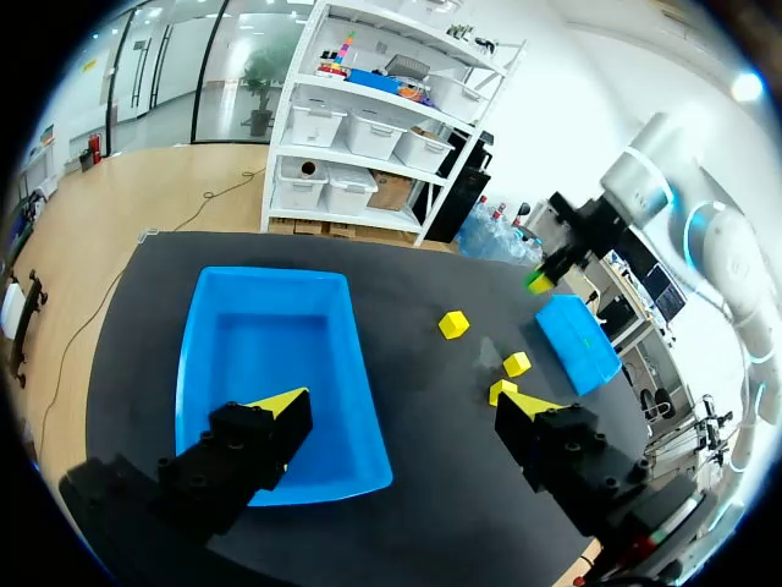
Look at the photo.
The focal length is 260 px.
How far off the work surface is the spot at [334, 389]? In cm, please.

0.0

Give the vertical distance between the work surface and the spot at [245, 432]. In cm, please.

19.2

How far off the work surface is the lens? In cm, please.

27.5

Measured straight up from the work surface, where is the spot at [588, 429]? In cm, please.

23.3

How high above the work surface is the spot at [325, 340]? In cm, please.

0.0

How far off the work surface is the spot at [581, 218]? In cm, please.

25.2

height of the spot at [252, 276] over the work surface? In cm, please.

6.6

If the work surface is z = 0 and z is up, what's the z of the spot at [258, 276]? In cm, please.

6.7

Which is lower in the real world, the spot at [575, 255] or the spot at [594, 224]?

spot at [575, 255]

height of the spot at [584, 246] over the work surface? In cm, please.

22.5

